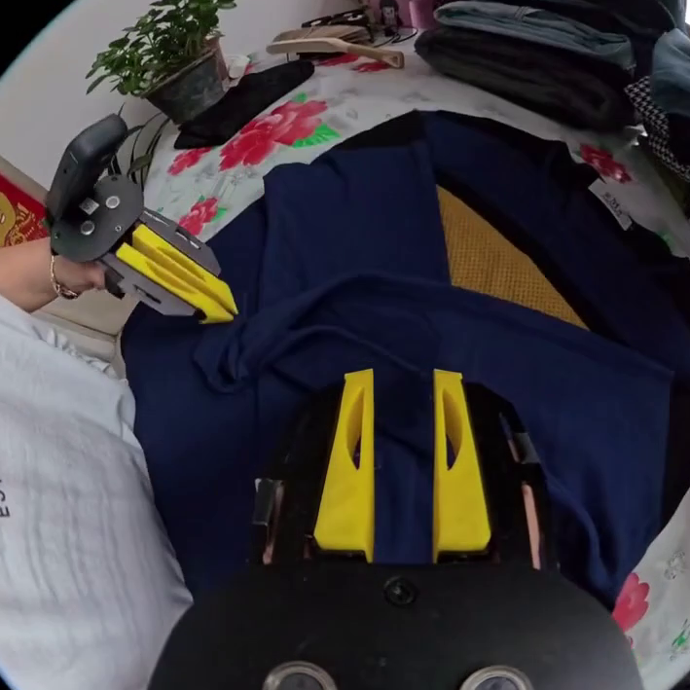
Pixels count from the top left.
| lens-to-spot at pixel (160, 455) distance (cm) | 25.2 |
| mustard inner panel in frame | yes |
| camera depth of the spot at pixel (218, 436) (cm) | 23.4 |
